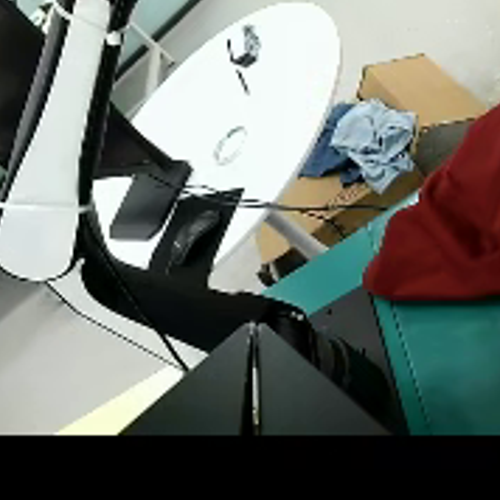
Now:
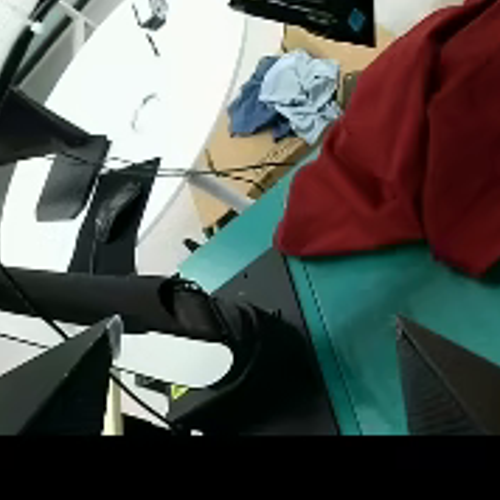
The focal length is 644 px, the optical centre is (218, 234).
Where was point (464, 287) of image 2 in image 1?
out of view
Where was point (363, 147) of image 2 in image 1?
[467, 197]
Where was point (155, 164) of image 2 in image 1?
[237, 194]
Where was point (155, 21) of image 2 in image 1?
[247, 58]
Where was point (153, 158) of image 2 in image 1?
[234, 189]
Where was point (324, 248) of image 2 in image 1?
[415, 293]
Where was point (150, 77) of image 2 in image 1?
[237, 111]
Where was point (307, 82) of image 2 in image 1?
[381, 132]
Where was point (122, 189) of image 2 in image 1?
[201, 216]
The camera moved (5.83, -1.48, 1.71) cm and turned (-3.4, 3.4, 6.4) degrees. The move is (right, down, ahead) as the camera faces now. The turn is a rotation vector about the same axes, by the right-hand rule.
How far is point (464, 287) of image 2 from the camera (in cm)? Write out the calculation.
Match in image 1: out of view, so can't triangulate
Depth ≈ 54.7 cm
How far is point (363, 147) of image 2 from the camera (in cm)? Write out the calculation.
Match in image 1: (467, 197)
Lens distortion: small
Corrected for the turn = (467, 197) rotated by (3.4, -3.4, -6.4) degrees = (418, 135)
Disparity in x = 418 - 363 = 55 px
Pixels from centre = 418 - 218 = 200 px
Depth = (focal length × move right - pixels from centre × move ahead) / disparity = (644 × 5.83 - 200 × 1.71) / 55 = (3754.52 - 342) / 55 = 3412.52 / 55 = 62.0 cm
